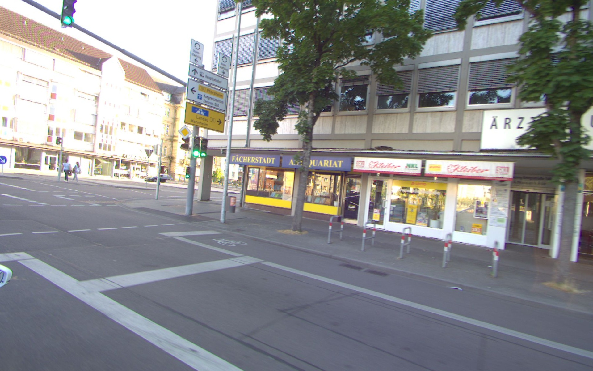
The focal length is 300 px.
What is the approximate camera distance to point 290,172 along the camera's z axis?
15.9 meters

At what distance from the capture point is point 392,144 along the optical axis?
43.3 ft

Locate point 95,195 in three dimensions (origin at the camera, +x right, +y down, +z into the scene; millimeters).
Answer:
(-11060, 110, 16698)

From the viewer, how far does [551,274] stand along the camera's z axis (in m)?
8.03

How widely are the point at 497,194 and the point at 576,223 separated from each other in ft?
15.0

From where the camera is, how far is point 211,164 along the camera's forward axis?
64.8 ft

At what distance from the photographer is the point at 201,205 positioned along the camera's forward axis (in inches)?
651

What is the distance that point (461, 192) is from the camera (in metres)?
12.2

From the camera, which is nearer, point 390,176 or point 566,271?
point 566,271

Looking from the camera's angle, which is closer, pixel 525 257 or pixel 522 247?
pixel 525 257

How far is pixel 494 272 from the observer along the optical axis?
284 inches

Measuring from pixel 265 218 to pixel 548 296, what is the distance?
33.1 ft

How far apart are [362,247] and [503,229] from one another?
5.75 meters

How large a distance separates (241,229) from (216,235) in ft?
3.95

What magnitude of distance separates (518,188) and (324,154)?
26.9 ft

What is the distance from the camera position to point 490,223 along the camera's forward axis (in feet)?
36.5

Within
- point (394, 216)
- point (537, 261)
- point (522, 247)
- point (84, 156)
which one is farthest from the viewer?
point (84, 156)

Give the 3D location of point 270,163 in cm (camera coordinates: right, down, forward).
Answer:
(-131, -141, 1459)

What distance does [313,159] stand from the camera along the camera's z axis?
13.3 metres

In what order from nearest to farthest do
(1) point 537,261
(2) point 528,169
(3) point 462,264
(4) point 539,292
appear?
(4) point 539,292 → (3) point 462,264 → (1) point 537,261 → (2) point 528,169

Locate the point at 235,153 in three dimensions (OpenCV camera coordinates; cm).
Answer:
(-324, -202, 1582)

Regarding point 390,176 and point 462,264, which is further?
point 390,176

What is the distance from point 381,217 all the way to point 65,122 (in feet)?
166
